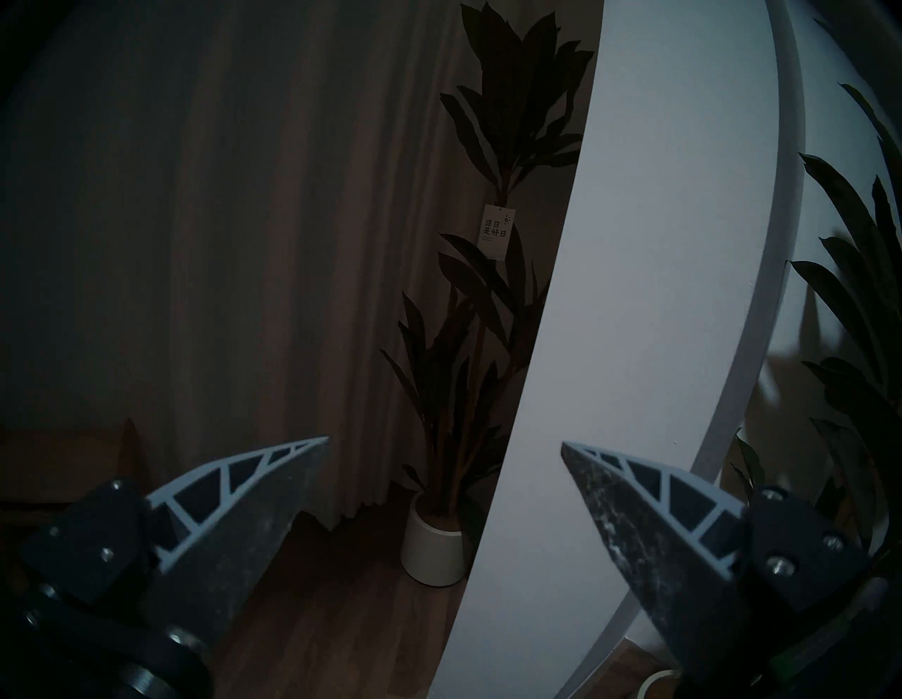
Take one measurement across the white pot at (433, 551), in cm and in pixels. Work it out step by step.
Real size: about 17.6 cm
Edge pixels: (404, 534), (463, 547)
Size in the image = sqrt((463 - 404)^2 + (547 - 534)^2) = 60 px
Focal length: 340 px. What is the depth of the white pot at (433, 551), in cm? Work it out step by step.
Depth = focal length * real size / size in the image = 340 * 17.6 / 60 = 99.7 cm
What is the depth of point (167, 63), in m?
0.54
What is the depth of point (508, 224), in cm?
83.0
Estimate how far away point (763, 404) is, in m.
0.66
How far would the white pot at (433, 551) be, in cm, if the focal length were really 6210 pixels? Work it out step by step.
Depth = focal length * real size / size in the image = 6210 * 17.6 / 60 = 1821.6 cm
